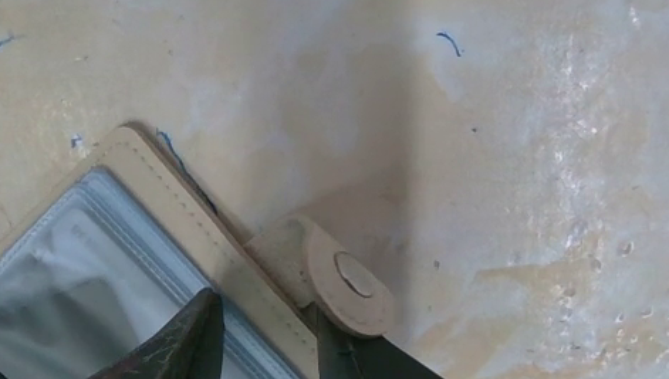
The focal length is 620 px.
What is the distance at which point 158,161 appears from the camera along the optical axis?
0.473 feet

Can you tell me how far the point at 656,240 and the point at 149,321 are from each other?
0.399 feet

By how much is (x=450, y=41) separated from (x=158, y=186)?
7.4 centimetres

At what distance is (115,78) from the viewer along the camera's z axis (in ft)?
0.466

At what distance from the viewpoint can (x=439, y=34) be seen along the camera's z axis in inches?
5.16

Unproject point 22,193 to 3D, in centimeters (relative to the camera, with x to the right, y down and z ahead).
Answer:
(-8.1, 0.1, 15.4)

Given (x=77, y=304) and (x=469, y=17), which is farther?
(x=77, y=304)

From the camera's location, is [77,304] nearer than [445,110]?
No

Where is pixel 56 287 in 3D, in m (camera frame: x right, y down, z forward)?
(-0.073, 0.026, 0.155)

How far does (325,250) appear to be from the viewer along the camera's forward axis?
0.473 feet

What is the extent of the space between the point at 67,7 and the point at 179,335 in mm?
82

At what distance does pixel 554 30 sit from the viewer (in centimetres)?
12.8

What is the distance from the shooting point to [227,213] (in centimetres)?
14.8

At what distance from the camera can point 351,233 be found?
146mm

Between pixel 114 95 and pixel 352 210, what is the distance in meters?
0.063

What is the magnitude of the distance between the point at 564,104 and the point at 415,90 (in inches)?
1.21

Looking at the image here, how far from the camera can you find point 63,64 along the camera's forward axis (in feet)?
0.467

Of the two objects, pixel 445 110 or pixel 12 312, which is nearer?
pixel 445 110

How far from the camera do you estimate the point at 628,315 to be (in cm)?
14.4

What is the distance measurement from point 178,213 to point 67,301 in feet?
0.135

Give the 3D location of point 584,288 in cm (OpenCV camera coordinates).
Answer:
(5.7, 2.3, 14.3)
